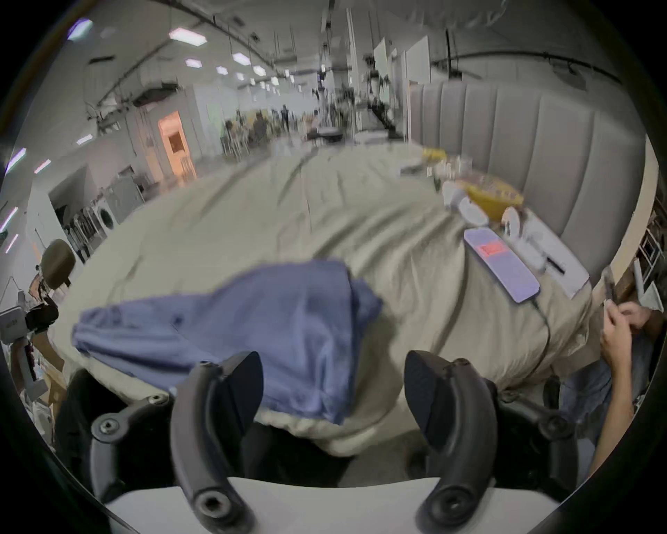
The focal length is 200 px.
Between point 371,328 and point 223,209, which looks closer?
point 371,328

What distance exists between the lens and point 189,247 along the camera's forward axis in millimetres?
371

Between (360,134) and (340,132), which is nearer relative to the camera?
(360,134)

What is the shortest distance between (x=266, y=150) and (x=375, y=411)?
5.556m

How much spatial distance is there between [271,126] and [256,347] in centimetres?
715.1

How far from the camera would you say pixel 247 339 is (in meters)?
0.182

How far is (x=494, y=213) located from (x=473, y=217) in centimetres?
5.7

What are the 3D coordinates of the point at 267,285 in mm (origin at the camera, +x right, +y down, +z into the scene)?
(-78, 22, 224)

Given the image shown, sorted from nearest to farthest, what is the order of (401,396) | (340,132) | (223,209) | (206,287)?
(401,396) < (206,287) < (223,209) < (340,132)

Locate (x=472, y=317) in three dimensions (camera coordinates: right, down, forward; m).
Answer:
(0.172, 0.062, 0.200)

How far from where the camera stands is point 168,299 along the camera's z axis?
0.223 metres

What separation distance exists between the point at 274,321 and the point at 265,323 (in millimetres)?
12

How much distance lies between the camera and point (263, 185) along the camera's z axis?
0.580 m

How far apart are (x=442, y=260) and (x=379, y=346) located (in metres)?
0.168

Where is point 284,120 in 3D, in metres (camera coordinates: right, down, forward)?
(-1.601, -4.735, 5.123)

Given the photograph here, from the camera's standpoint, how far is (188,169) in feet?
15.607

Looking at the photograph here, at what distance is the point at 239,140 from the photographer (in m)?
4.519

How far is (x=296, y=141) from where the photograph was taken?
4.549 meters

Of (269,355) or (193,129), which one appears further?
(193,129)

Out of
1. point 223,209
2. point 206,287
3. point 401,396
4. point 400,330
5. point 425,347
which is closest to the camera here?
point 401,396

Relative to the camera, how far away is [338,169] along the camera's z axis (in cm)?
61.0

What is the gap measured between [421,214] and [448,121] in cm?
58.3

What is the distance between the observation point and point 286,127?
5269mm
